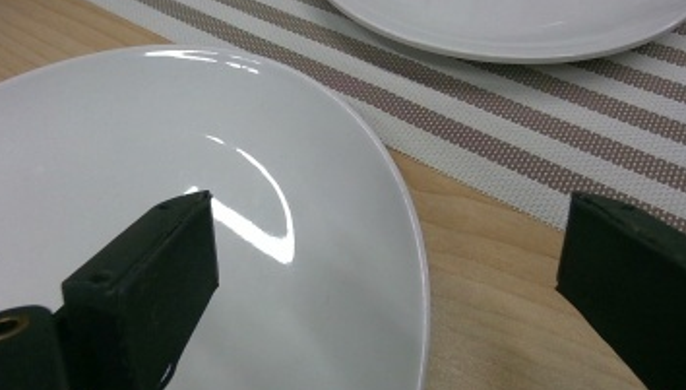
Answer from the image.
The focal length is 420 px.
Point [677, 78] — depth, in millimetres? 174 mm
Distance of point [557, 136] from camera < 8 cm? no
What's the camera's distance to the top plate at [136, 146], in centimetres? 16.6 cm
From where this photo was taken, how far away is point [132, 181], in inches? 6.3 in
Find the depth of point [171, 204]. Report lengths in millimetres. 81 mm
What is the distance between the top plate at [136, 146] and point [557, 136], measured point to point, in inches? 6.5 in
